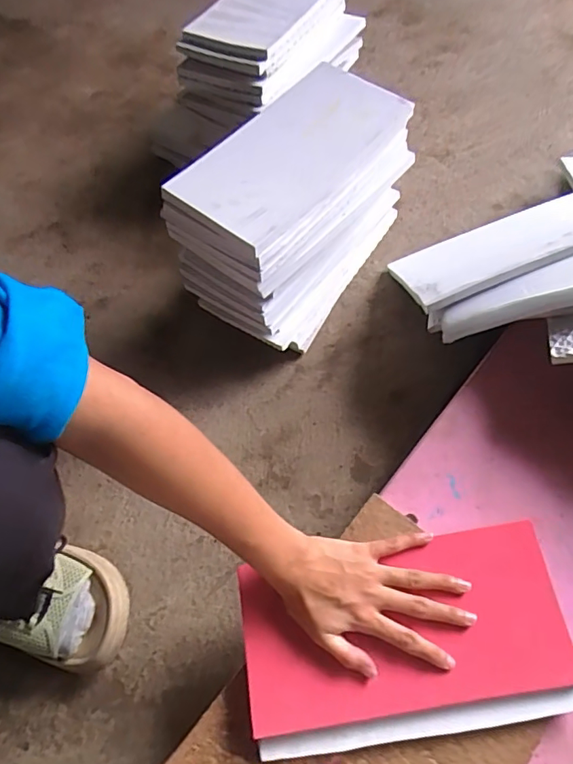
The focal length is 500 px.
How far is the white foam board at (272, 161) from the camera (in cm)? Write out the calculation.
Edges: (207, 226), (387, 90)
Real span ~ 24.3 cm
Apparent span = sqrt((387 - 207)**2 + (226 - 90)**2) = 226 px
Distance from the camera = focal length * real span / apparent span = 500 * 24.3 / 226 = 53.8 cm
